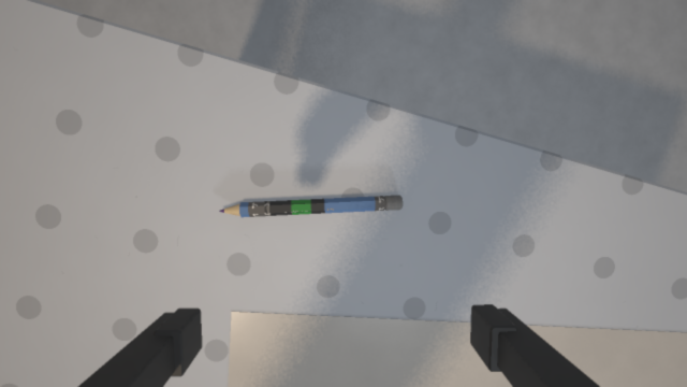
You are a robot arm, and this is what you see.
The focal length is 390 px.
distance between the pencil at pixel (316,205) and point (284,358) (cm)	10.0
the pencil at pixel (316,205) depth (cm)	23.0
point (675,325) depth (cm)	26.1
